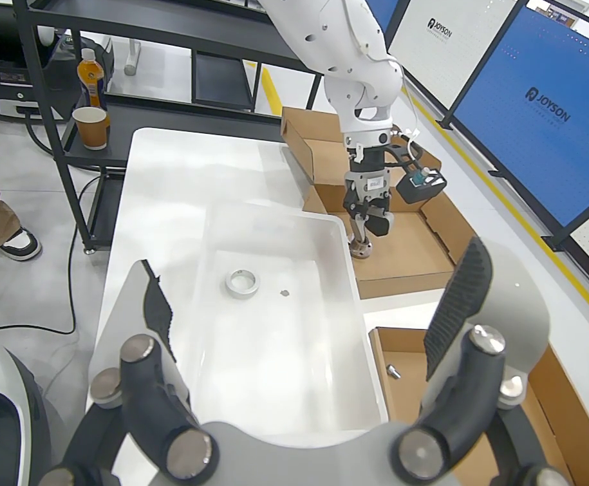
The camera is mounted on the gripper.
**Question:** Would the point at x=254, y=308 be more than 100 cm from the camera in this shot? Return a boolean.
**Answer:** False

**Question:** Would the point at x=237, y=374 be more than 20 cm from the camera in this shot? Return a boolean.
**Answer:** True

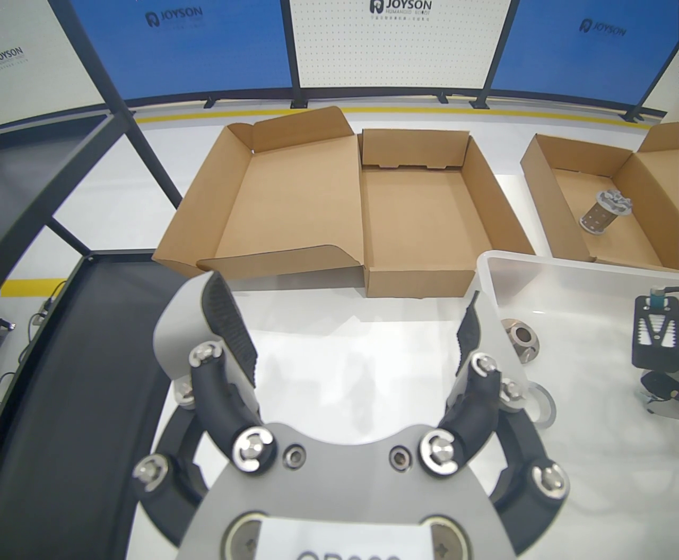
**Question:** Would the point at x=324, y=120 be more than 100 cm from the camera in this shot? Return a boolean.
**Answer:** False

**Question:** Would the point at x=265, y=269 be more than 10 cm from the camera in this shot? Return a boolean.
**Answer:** True

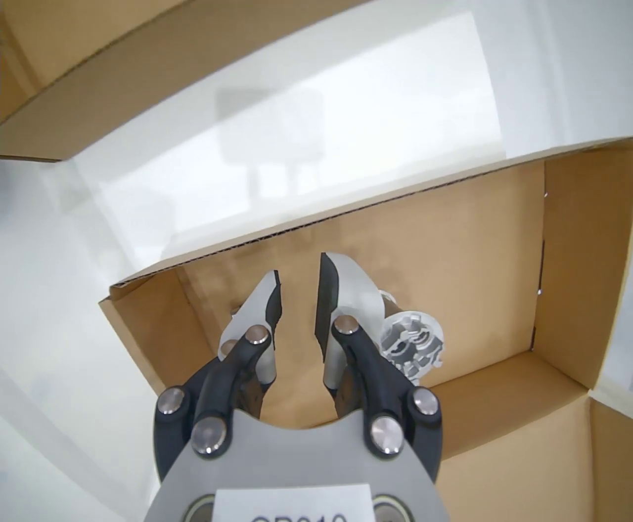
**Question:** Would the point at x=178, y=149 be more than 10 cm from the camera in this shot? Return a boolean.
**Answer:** True

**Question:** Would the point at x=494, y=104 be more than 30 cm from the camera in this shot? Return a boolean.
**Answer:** False

